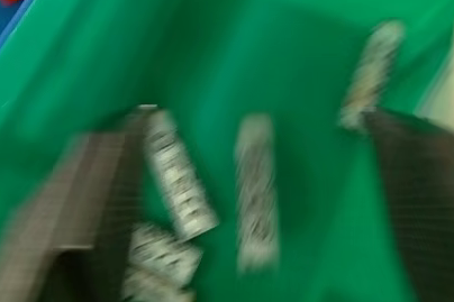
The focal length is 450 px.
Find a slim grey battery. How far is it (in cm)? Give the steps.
Position in the image: (180, 186)
Edges: (158, 182), (193, 166)
Apparent size = √((193 - 158)² + (182 - 166)²) = 38 px
True size ≈ 1.5 cm
Depth = focal length × true size / apparent size = 450 × 1.5 / 38 = 17.8 cm
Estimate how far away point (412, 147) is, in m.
0.077
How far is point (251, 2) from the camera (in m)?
0.200
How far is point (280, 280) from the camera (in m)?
0.164
